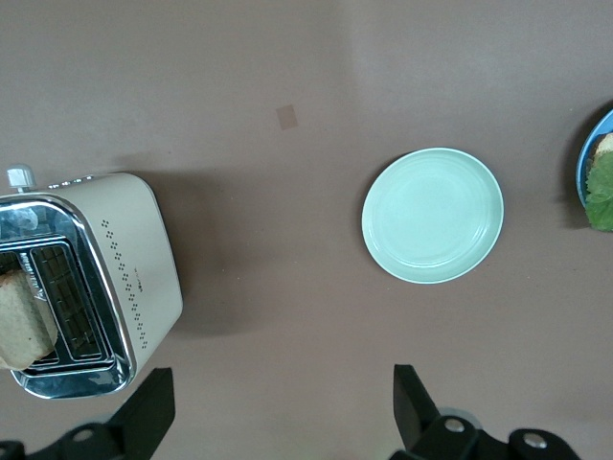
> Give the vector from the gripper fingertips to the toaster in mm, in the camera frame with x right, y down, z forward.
-220, -56, 219
